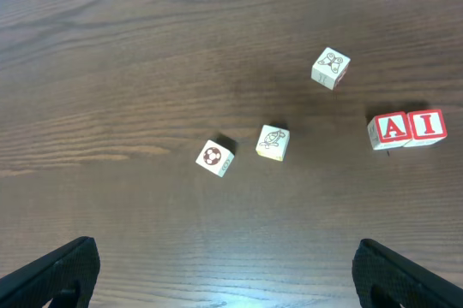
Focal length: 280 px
> Would the gripper still be short of the white block at (216, 156) after advancing 42 cm in the direction it points? Return a boolean.
False
